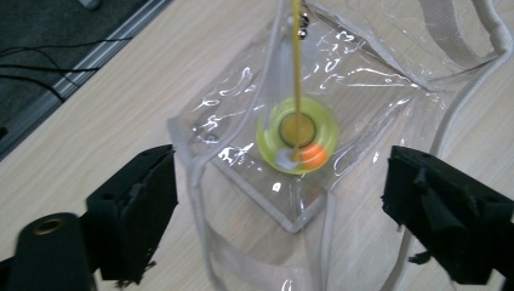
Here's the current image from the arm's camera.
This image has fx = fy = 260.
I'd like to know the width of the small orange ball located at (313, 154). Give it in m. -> Probably around 0.026 m.
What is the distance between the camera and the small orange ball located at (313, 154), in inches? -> Roughly 10.7 in.
